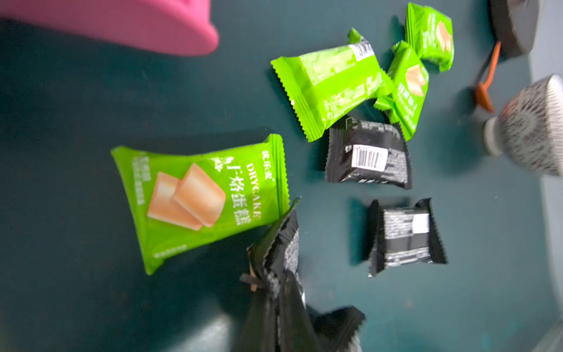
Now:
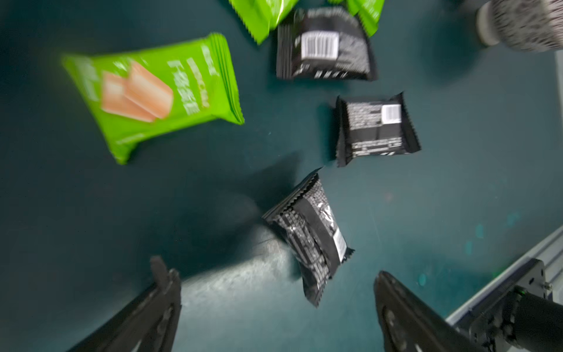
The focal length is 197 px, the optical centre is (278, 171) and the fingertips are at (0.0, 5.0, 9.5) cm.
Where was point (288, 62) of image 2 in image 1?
[336, 167]
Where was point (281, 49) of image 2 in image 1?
[332, 152]
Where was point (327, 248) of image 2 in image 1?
out of view
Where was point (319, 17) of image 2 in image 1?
[372, 131]
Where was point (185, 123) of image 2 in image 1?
[231, 232]
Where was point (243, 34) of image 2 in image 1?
[296, 128]
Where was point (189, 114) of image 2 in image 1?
[238, 223]
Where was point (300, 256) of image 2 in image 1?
out of view
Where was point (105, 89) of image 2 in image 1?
[155, 192]
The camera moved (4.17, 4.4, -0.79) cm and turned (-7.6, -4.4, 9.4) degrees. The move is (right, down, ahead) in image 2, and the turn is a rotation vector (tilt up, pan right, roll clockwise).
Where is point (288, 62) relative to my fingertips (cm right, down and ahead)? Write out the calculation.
In image 1: (336, 167)
Lens distortion: small, but non-square pixels can throw off triangulation
Estimated depth ≈ 14.0 cm
Right of the camera ≈ 0.7 cm
Down from the camera ≈ -7.2 cm
From the fingertips = (right, down, depth) - fingertips = (0.7, -7.2, 14.0) - (0.0, 5.0, 9.5) = (0.7, -12.2, 4.5) cm
Would the fingertips close on that exact spot? no
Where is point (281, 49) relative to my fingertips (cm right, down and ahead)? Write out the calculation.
In image 1: (332, 152)
Lens distortion: small, but non-square pixels can throw off triangulation
Estimated depth ≈ 14.0 cm
Right of the camera ≈ 0.2 cm
Down from the camera ≈ -8.1 cm
From the fingertips = (right, down, depth) - fingertips = (0.2, -8.1, 14.0) - (0.0, 5.0, 9.5) = (0.2, -13.1, 4.5) cm
Would the fingertips close on that exact spot? no
